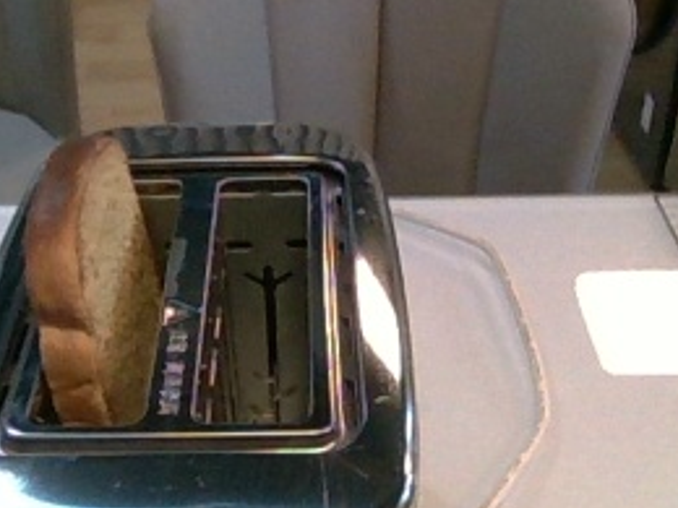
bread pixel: [95, 282]
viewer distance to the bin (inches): Not found.
